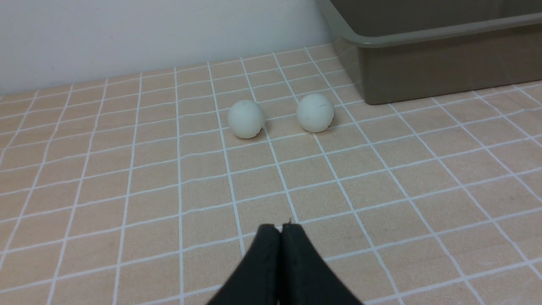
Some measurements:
Tell me: point (348, 281) or point (196, 142), which is nearer the camera?
Point (348, 281).

Camera distance of point (380, 176)?
~33.7 cm.

Give me the depth of point (219, 52).
~55.6 cm.

What distance is point (490, 70) from the camera at?
~41.1 cm.

Has point (189, 143) got more than 20 cm of space between it and the camera?
Yes.

Guess how far point (330, 201) is from the lens.
~32.0 cm.

Quick check: how far is point (348, 281) from point (380, 176)?
~11.1 cm.

